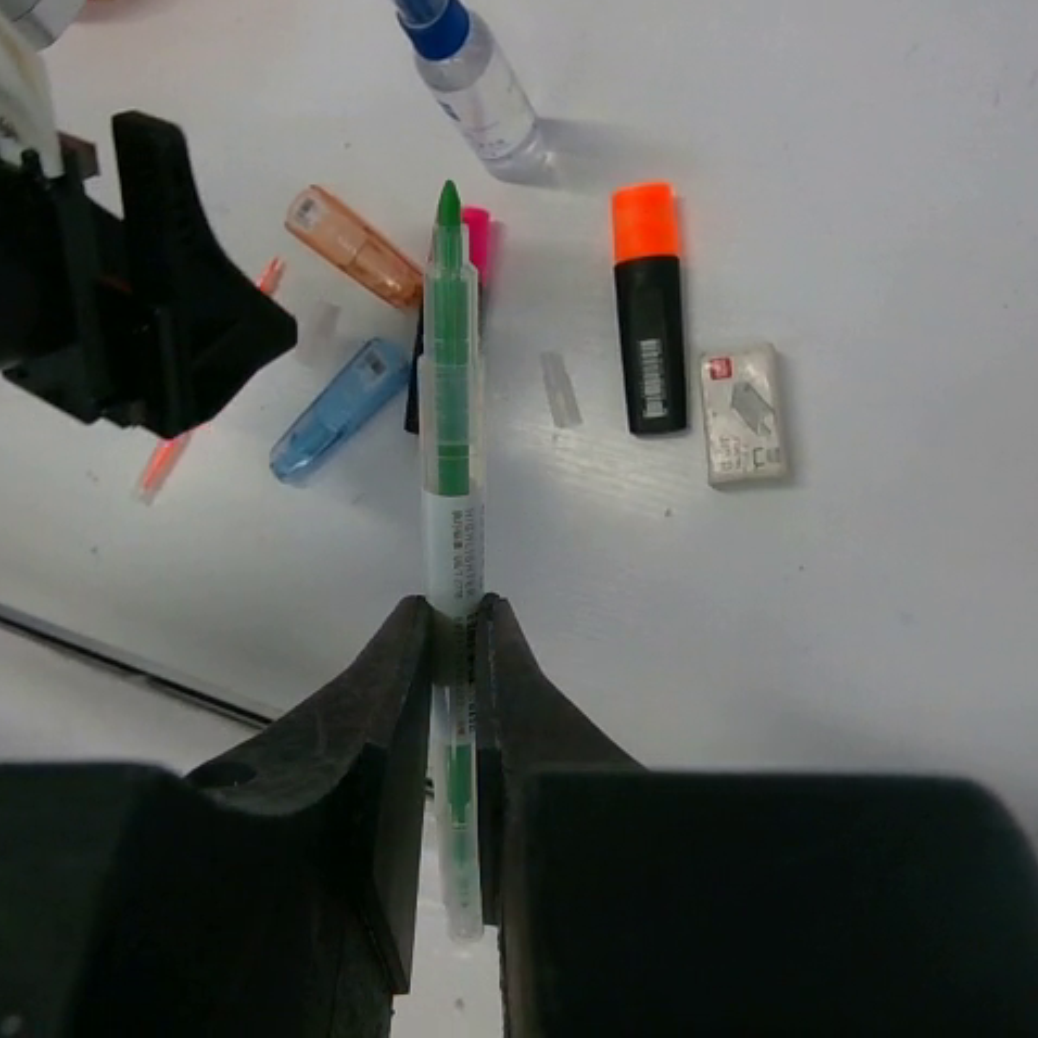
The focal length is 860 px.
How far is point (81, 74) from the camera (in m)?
0.489
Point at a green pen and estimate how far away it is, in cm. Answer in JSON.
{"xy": [452, 370], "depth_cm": 12.5}
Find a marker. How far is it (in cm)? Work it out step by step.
Position in the image: (646, 207)
Opposite edges: (643, 185), (657, 432)
Size in the image = sqrt((657 - 643)^2 + (432 - 185)^2) = 247 px
True size: about 10.5 cm
Depth = focal length * true size / size in the image = 860 * 10.5 / 247 = 36.6 cm
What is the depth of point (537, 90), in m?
0.393
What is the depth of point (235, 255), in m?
0.442
